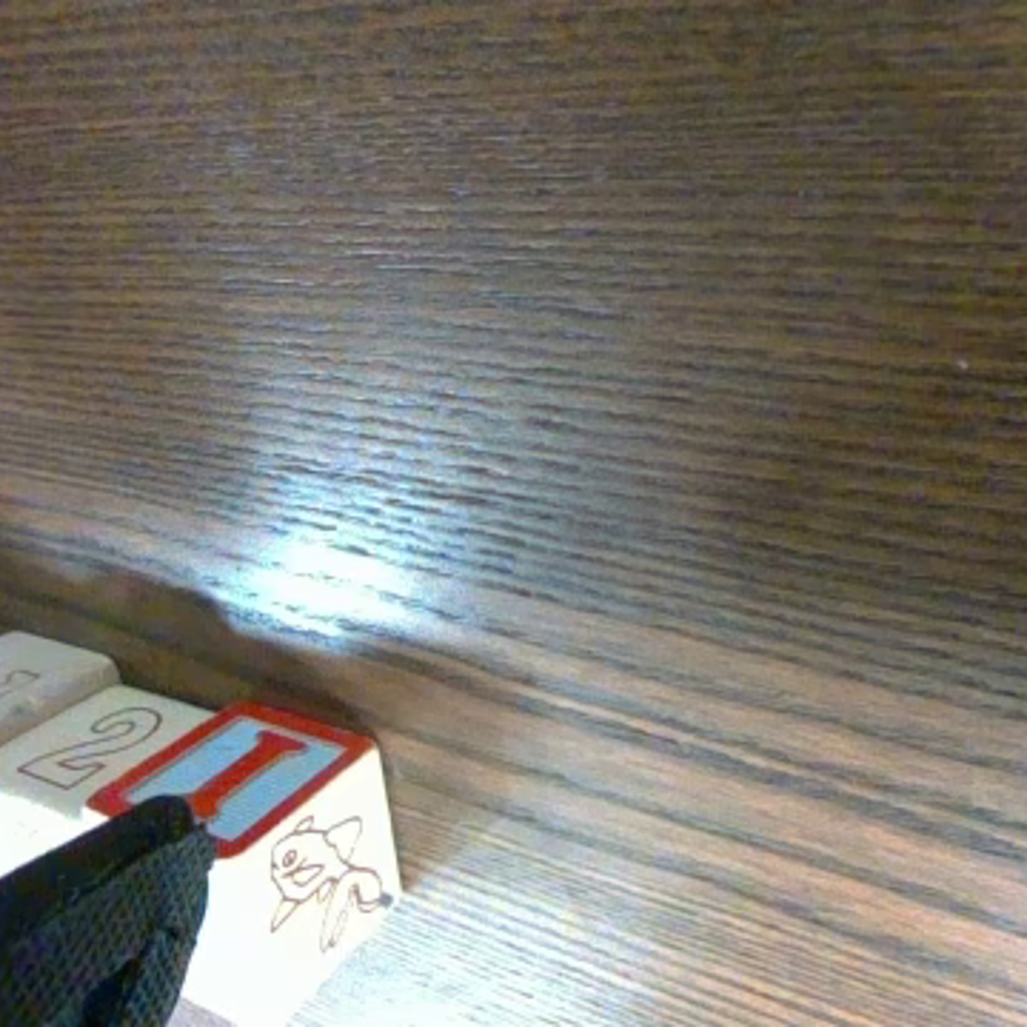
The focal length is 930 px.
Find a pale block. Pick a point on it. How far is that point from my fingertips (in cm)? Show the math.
Where the fingertips would meet: pixel (640, 850), depth ≈ 9.5 cm
Pale block: pixel (280, 774), depth ≈ 13.4 cm
Ahead = object depth − fingertip depth = 13.4 − 9.5 = 3.9 cm
Right of the fingertips ≈ -5.2 cm
Down from the fingertips ≈ 0.4 cm
Total distance = √(ahead² + right² + down²) = √(3.9² + (-5.2)² + 0.4²) = 6.5 cm
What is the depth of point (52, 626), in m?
0.17
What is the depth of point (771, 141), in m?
0.09
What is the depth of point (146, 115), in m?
0.12
